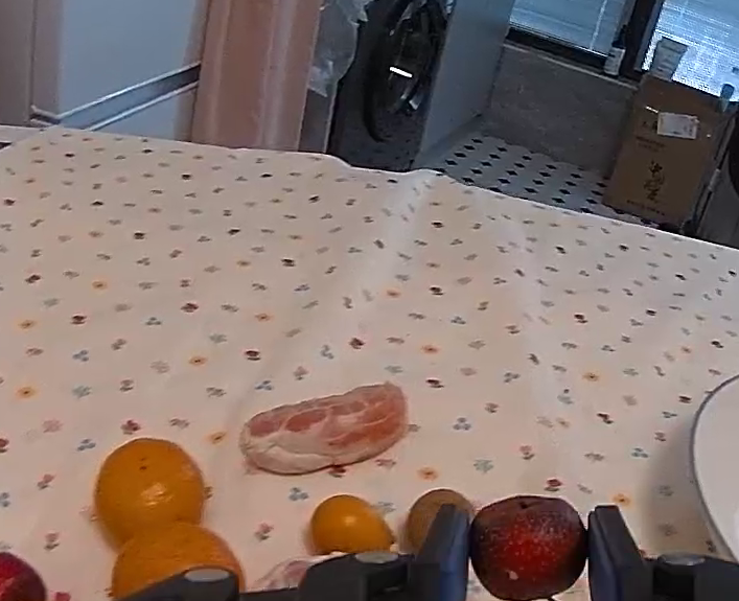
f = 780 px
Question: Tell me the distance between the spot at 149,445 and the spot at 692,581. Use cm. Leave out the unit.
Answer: 20.0

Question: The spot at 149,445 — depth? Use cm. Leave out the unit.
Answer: 25.4

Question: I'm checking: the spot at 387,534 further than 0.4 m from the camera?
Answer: Nope.

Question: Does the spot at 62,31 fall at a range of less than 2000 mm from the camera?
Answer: Yep.

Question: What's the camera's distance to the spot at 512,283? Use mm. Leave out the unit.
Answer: 437

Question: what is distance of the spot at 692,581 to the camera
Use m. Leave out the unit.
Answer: 0.093

